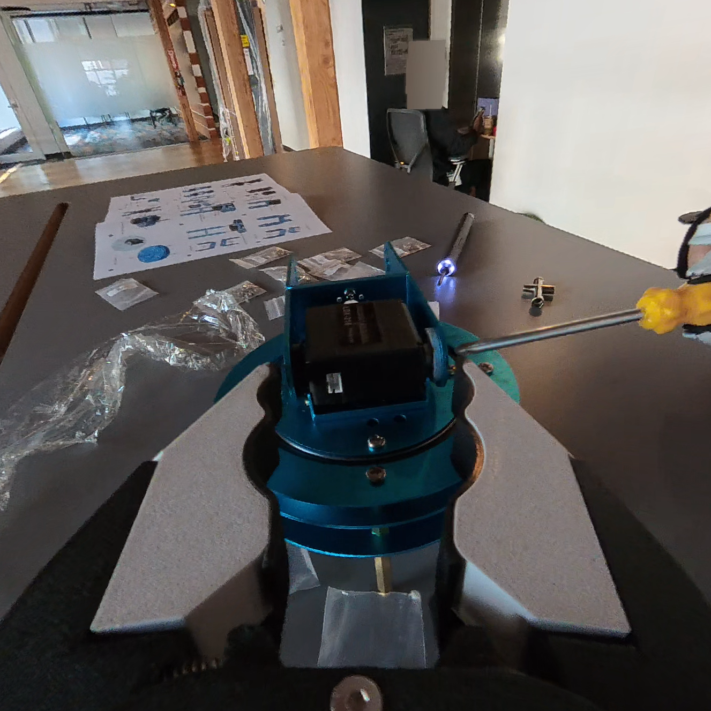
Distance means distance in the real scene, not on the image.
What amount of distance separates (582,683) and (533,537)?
2.3 centimetres

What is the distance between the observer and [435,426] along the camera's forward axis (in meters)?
0.148

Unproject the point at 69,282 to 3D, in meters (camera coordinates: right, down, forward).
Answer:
(-0.321, -0.077, 0.510)

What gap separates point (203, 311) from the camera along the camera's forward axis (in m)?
0.408

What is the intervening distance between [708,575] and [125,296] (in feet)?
1.652

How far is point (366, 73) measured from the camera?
5.106 m

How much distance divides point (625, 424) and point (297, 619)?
0.210 meters

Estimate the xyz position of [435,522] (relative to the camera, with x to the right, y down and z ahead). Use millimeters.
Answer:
(27, 58, 140)

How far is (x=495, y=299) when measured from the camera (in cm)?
38.9

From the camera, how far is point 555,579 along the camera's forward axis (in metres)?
0.063

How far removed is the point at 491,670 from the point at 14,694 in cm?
6.1

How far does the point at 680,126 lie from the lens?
2187 mm

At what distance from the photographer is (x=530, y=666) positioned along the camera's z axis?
0.192ft

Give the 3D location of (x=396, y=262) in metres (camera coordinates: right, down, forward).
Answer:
(0.021, -0.044, 0.219)

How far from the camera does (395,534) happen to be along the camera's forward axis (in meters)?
0.139

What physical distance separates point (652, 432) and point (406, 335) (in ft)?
0.601

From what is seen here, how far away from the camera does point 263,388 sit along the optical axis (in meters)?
0.118

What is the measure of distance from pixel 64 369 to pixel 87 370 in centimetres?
2.4
